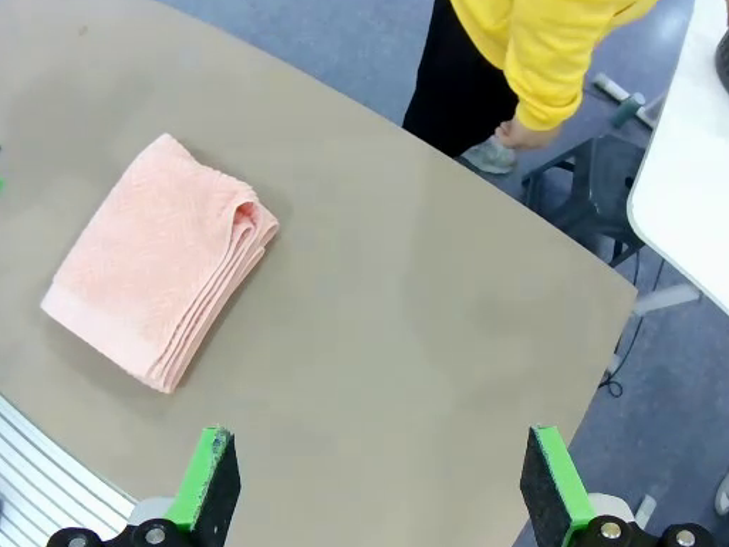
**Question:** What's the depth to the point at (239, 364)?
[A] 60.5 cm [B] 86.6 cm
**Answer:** A

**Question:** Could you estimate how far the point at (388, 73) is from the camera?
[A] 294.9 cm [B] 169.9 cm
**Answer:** B

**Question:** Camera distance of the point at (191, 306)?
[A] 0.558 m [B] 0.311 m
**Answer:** A

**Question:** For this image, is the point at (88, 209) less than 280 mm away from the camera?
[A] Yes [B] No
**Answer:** B

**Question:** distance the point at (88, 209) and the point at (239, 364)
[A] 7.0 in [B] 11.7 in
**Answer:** B

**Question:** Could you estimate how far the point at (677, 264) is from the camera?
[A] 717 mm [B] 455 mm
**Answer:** A

